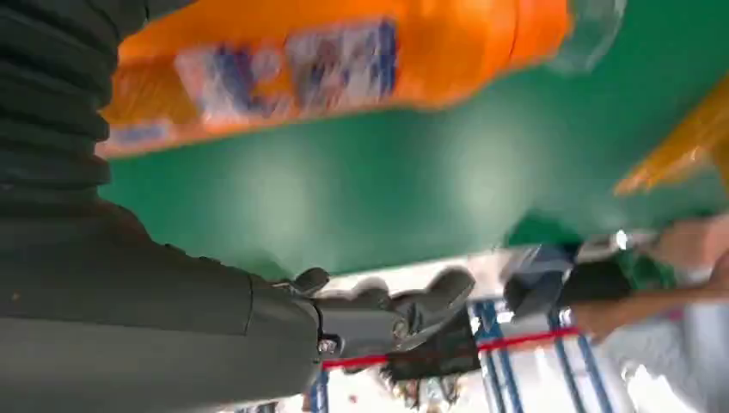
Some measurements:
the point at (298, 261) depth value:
60.6 centimeters
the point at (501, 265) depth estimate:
83.7 centimeters
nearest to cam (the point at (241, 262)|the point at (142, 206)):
the point at (142, 206)
